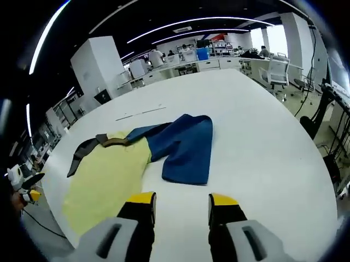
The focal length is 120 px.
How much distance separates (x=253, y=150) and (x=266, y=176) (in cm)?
6.5

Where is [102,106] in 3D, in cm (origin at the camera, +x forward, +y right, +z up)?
(104.8, -87.9, 38.1)

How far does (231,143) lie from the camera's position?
22.9cm

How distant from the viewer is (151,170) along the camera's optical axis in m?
0.234

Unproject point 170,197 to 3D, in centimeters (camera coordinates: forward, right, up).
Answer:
(17.8, -1.6, -9.8)

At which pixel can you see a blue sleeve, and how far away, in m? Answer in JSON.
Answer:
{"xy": [188, 147], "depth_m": 0.240}

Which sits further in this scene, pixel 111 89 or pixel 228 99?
pixel 111 89

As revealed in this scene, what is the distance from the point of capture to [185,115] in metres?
0.301

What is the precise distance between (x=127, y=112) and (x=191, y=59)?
2.014 m

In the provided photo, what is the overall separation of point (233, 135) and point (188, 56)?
227.5 centimetres

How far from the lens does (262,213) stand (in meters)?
0.111

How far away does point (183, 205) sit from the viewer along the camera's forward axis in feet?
0.536

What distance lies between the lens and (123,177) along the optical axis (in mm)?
231

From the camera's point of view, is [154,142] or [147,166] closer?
[147,166]

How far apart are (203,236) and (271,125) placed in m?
0.291

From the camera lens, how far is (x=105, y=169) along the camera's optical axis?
26.8 cm

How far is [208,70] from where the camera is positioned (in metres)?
1.821

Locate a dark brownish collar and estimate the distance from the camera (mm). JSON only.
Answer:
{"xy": [112, 141], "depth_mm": 352}
